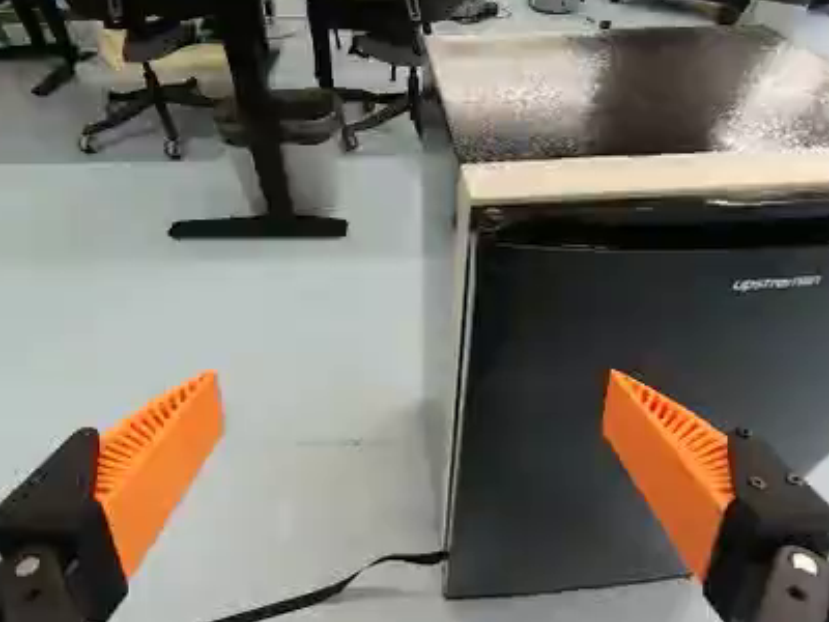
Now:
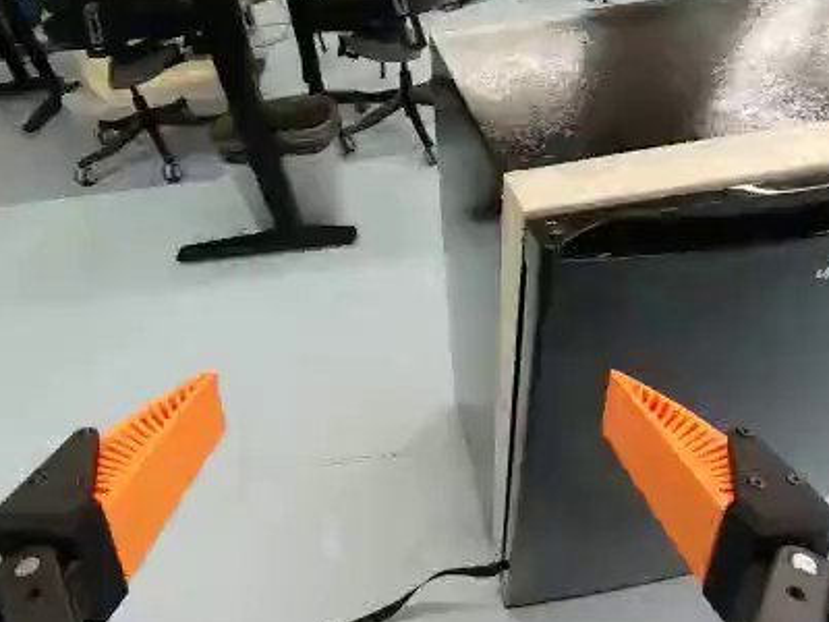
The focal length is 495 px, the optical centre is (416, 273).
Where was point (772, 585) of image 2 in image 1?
on the gripper
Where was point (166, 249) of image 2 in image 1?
[159, 224]
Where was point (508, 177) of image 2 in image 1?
[464, 168]
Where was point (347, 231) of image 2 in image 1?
[338, 224]
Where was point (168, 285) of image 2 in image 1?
[157, 259]
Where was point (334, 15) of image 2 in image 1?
[350, 14]
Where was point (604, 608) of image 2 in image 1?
[540, 609]
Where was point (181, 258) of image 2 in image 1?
[172, 233]
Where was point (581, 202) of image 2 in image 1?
[526, 196]
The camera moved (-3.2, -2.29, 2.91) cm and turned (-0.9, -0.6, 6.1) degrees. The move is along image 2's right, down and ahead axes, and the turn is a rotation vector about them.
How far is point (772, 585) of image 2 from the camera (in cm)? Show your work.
In image 1: it moves with the camera, so can't triangulate
Depth ≈ 9.8 cm
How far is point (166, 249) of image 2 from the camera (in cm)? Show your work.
In image 1: (159, 224)
Lens distortion: small
Without the rotation = (159, 224) rotated by (0.9, 0.6, -6.1) degrees = (161, 244)
Shift in x = 161 - 166 = -5 px, too small to triangulate
Depth ≈ 162.4 cm
